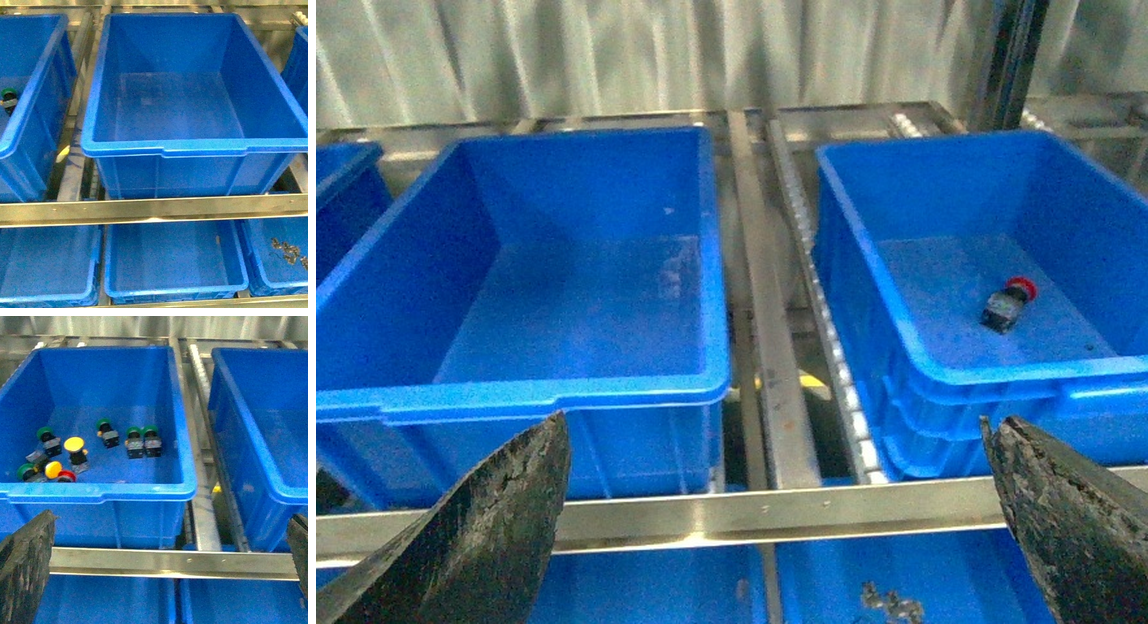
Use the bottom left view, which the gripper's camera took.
> How much further along its pointing direction must the tool tip go to reach the level of the box near 283,489?
~8.5 in
> Quick one: lateral offset from the jaws to the box near 283,489?
right by 6.9 in
